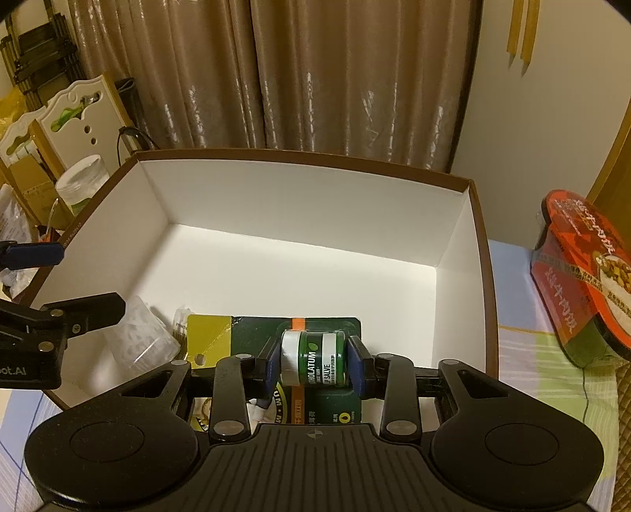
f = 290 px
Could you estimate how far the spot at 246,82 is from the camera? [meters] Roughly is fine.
About 0.97 meters.
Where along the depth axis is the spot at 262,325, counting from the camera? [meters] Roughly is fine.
About 0.16 meters.
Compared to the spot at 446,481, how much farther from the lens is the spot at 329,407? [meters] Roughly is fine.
About 0.11 meters.
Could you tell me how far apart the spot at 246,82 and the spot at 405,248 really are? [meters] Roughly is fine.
About 1.07 meters.
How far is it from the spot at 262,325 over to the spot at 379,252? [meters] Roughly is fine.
About 0.18 meters.
